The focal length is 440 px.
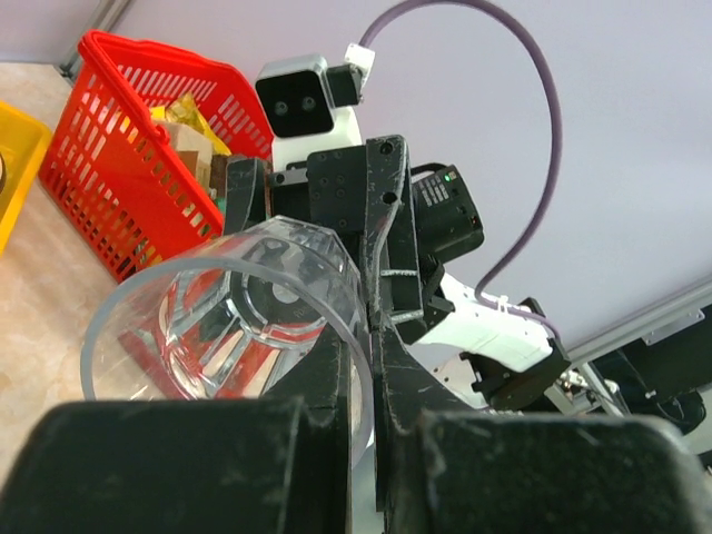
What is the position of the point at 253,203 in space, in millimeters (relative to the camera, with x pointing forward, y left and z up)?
(244, 61, 36)

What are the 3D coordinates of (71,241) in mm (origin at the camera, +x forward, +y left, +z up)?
(608, 410, 36)

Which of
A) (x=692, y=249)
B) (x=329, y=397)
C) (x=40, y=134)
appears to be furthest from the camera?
(x=692, y=249)

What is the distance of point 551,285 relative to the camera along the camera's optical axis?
816mm

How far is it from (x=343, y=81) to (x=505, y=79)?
543mm

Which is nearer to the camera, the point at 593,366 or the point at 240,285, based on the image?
the point at 240,285

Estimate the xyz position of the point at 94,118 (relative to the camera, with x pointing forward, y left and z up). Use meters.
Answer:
(0.539, 0.336, 0.187)

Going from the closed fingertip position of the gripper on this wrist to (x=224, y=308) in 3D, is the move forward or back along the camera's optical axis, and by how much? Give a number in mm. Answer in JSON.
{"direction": "forward", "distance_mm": 30}

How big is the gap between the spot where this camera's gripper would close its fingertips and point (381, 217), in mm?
78

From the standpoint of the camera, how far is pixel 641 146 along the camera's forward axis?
0.697 m

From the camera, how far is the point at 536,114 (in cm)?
71.0

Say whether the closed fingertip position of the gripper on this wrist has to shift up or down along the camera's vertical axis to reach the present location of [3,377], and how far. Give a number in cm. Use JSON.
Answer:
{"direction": "down", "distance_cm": 9.8}

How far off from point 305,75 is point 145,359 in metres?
0.180

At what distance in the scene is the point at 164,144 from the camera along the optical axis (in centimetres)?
50.1

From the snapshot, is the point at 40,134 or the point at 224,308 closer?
the point at 224,308

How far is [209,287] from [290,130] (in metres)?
0.140

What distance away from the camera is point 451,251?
346 mm

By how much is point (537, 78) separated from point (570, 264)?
0.330 m

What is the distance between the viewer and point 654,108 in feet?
2.206

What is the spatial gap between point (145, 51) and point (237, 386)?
581 millimetres

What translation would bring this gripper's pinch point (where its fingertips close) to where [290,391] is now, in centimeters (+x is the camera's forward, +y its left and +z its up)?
(-6.6, 1.4, -0.4)

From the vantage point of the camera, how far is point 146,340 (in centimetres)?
14.5

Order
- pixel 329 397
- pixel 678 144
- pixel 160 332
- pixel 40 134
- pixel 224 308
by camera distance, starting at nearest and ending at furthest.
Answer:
pixel 329 397 → pixel 160 332 → pixel 224 308 → pixel 40 134 → pixel 678 144

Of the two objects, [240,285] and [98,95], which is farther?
[98,95]

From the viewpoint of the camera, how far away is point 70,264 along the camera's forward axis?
58.8cm

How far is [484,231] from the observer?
0.802 m

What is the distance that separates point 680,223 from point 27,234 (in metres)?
0.994
